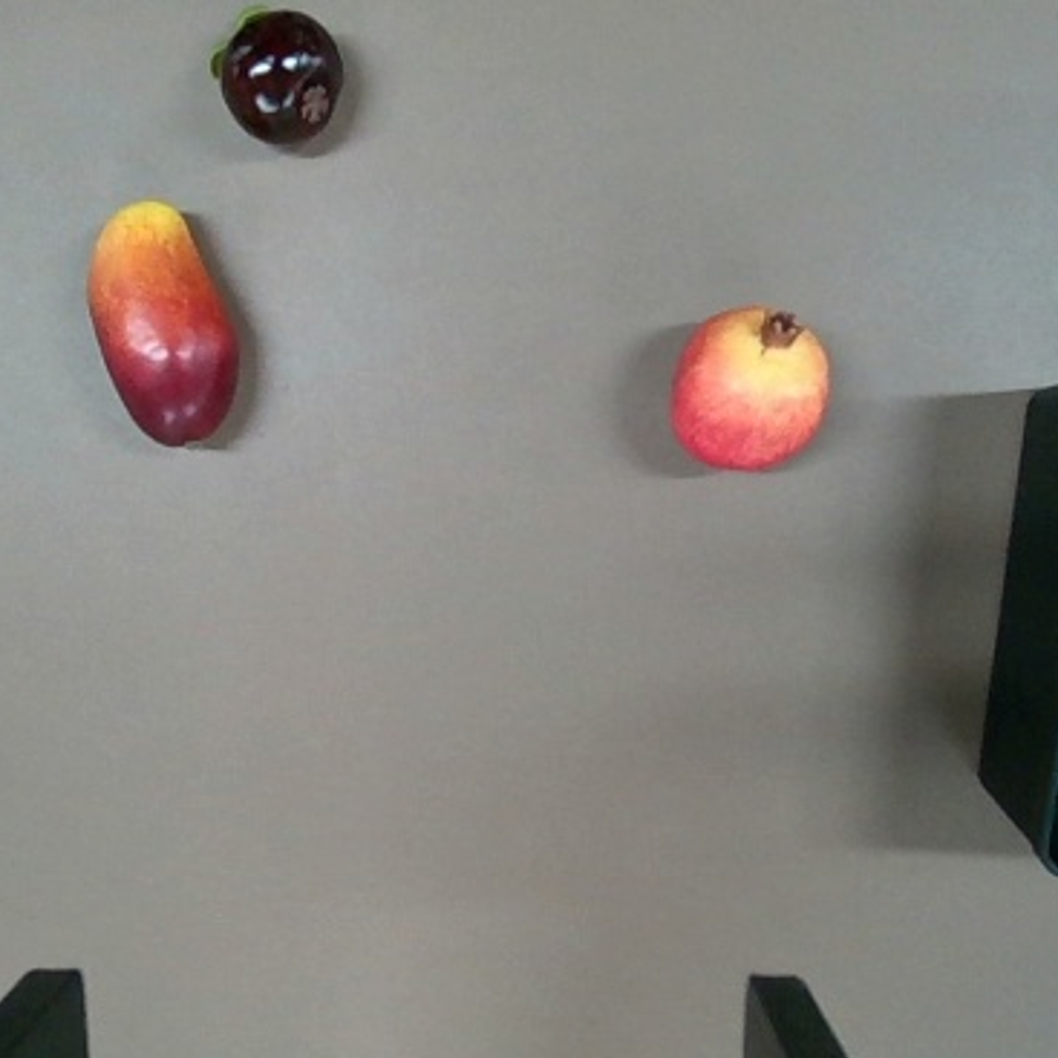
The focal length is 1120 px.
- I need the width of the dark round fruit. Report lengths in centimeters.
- Around 5.8 centimetres
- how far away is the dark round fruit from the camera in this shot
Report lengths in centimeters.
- Around 53.4 centimetres
